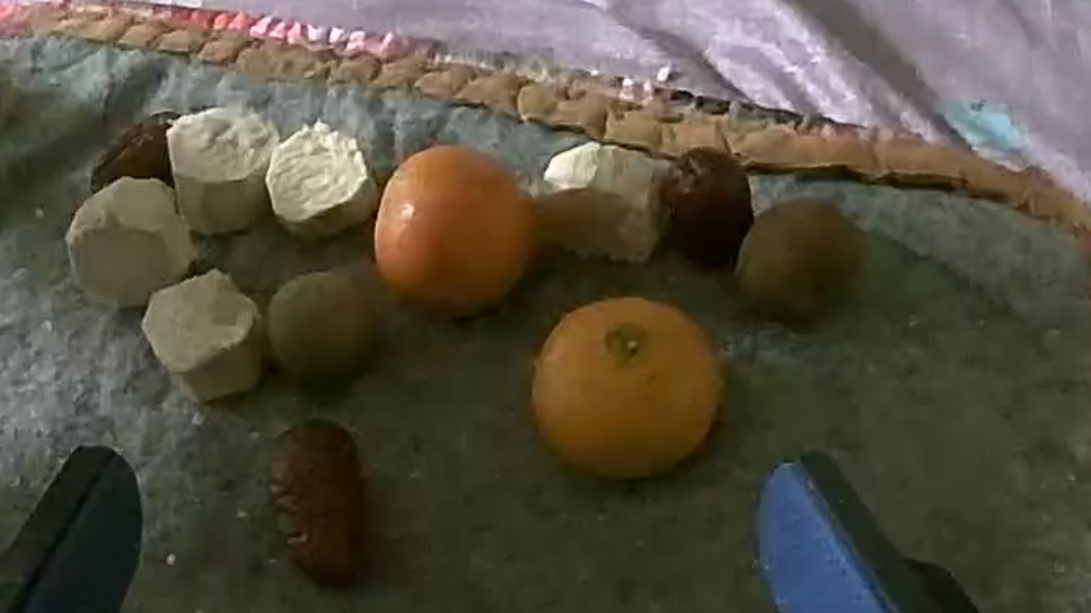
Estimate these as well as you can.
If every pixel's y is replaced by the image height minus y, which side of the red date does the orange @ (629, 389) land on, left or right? Right.
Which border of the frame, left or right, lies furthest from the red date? Right.
